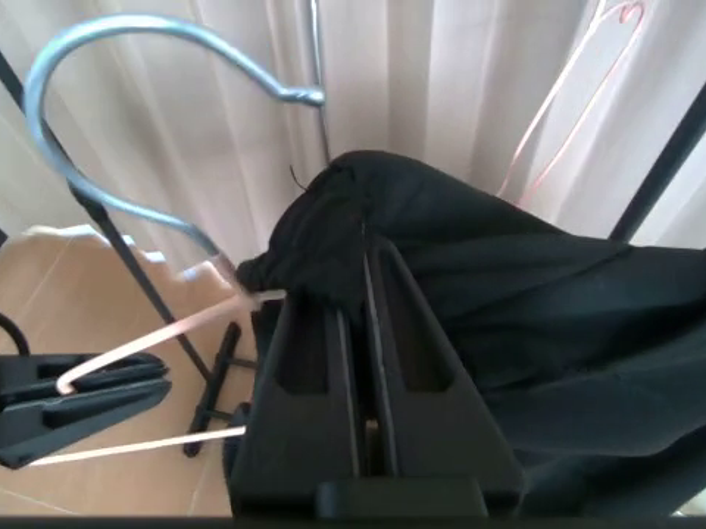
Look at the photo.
Query: 50 centimetres — is pixel (428, 44) closer than that to the camera? (Y/N)
Result: N
Query: What's the depth of pixel (394, 127) in this frame? (Unit: centimetres) Reply in plain English.
Result: Pixel (394, 127) is at a depth of 93.5 centimetres.
Query: How far back from the lens is pixel (3, 300)? (Unit: centimetres) Reply in plain English.
Result: From the look of it, pixel (3, 300) is 158.2 centimetres from the camera.
Query: Under 120 centimetres from the camera, pixel (66, 319)? (Y/N)
Result: N
Query: Do you think pixel (134, 228) or pixel (506, 150) is closer to the camera? Reply in plain English.
Result: Checking pixel (134, 228) against pixel (506, 150), the one with less depth is pixel (506, 150).
Query: Give me the direct distance from pixel (66, 319) to pixel (428, 44). (Unit: centimetres) Reply in plain English.
Result: Pixel (66, 319) and pixel (428, 44) sit about 144.1 centimetres from each other.
Query: What is the distance between the camera and pixel (137, 492)? (Unit: centimetres) Reply in plain English.
Result: The depth of pixel (137, 492) is 119.1 centimetres.
Query: I want to know how far pixel (394, 127) is from pixel (137, 492). (Unit: centimetres) Reply in plain English.
Result: A straight line from pixel (394, 127) to pixel (137, 492) would be 111.6 centimetres long.
